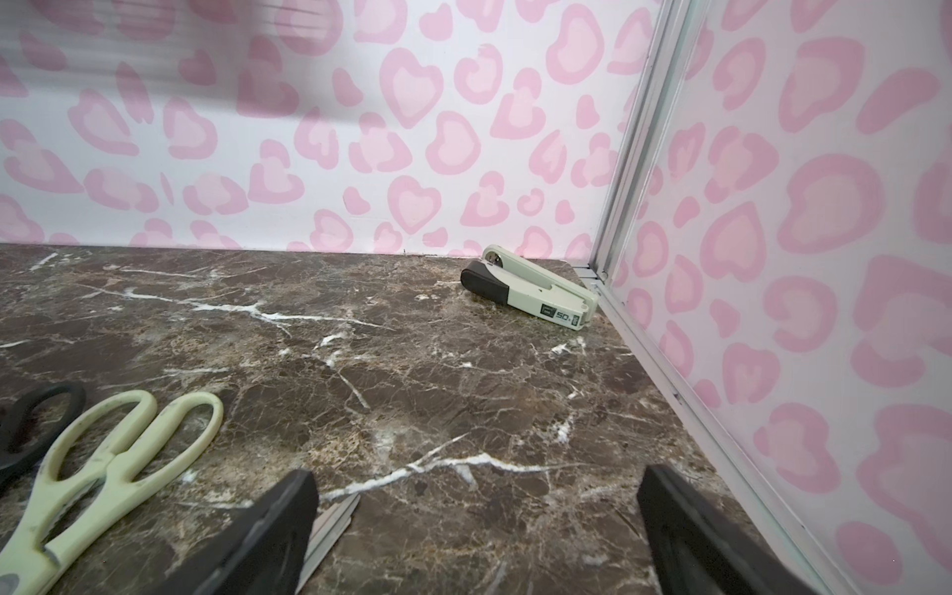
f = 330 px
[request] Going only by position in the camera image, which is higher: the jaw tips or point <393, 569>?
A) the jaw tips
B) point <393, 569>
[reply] A
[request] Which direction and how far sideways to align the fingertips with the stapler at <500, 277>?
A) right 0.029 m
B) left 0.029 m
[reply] A
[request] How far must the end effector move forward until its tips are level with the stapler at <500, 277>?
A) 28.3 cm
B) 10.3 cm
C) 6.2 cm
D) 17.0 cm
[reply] A
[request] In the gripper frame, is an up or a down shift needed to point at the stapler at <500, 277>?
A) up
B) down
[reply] B
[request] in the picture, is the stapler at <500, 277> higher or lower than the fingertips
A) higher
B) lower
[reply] A
